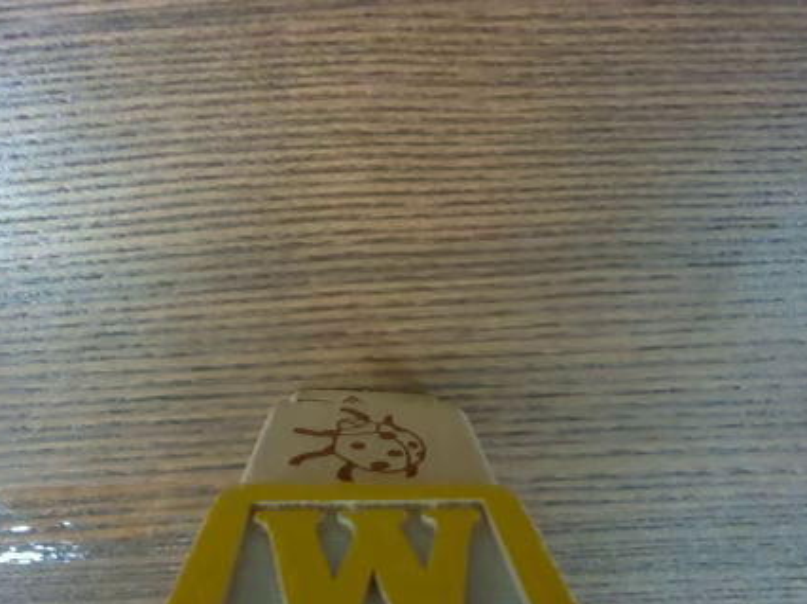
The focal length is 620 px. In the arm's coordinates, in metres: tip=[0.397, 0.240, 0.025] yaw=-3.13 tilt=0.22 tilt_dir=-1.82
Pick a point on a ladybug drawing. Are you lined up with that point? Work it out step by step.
Ladybug drawing: pixel (376, 445)
Going straight down, the gripper lands at: (358, 468)
Error right in the image ≈ 0.002 m
Error up in the image ≈ 0.017 m
Image right, in the arm's axes = (cos(yaw), sin(yaw)) = (cos(-3.13), sin(-3.13)) = (-1.000, -0.012)
Image up, in the arm's axes = (-sin(yaw), cos(yaw)) = (0.012, -1.000)
Move = error right * image right + error up * image up = 0.002 * (-1.000, -0.012) + 0.017 * (0.012, -1.000) = (-0.002, -0.017) m
New position = tip + move = (0.397, 0.240) + (-0.002, -0.017) = (0.395, 0.223) m
Distance to move = sqrt((-0.002)^2 + (-0.017)^2) = 0.017 m
Lined up (within 0.02 m)? 0.017 < 0.02, so yes
